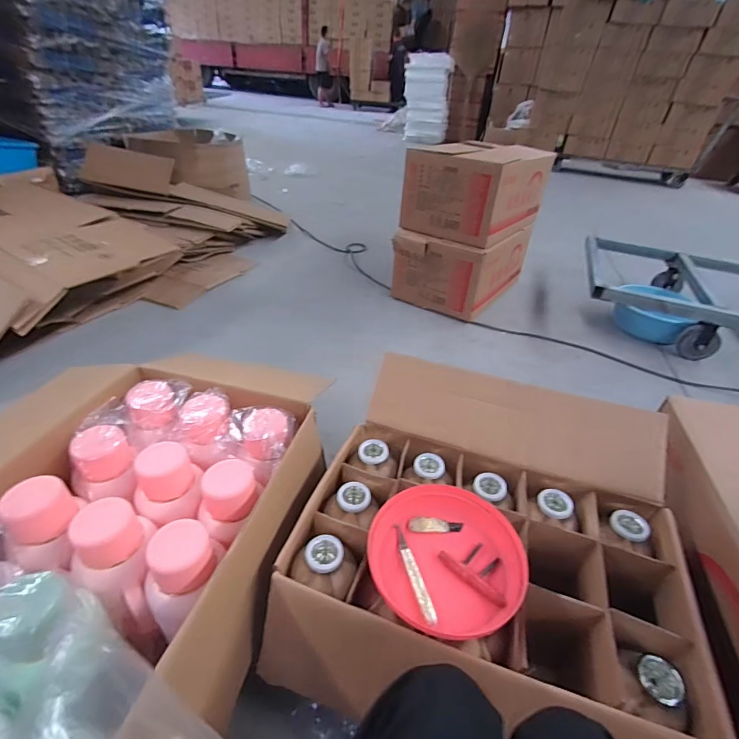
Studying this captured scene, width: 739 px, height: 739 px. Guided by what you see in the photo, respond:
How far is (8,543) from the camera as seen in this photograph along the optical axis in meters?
0.607

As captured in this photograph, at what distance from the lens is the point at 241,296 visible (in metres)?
1.852

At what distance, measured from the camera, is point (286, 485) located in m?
0.710

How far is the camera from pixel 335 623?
0.590 metres

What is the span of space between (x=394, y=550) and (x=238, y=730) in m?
0.375

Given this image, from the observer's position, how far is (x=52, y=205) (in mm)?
1586

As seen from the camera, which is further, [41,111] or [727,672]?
[41,111]

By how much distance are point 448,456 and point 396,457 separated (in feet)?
0.356

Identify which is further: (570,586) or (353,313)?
(353,313)

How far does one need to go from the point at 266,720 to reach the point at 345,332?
52.52 inches

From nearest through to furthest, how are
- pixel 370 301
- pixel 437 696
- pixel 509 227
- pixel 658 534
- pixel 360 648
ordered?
pixel 437 696 → pixel 360 648 → pixel 658 534 → pixel 509 227 → pixel 370 301

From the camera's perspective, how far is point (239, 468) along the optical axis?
69.5 centimetres

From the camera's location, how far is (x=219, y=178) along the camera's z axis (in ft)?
8.338

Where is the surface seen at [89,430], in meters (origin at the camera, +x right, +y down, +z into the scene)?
(-0.496, 0.108, 0.716)

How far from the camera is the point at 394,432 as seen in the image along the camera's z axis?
0.861 metres

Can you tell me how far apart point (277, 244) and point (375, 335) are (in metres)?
0.961

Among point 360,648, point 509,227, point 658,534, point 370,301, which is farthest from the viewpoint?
point 370,301

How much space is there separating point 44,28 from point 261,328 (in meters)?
1.824

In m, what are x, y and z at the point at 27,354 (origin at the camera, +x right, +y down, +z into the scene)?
(-1.075, -0.046, 1.275)

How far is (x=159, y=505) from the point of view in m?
0.718

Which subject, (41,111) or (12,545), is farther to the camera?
(41,111)

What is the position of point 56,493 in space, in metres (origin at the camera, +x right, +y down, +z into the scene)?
(-0.512, 0.202, 0.662)

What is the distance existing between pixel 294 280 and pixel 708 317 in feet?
5.585
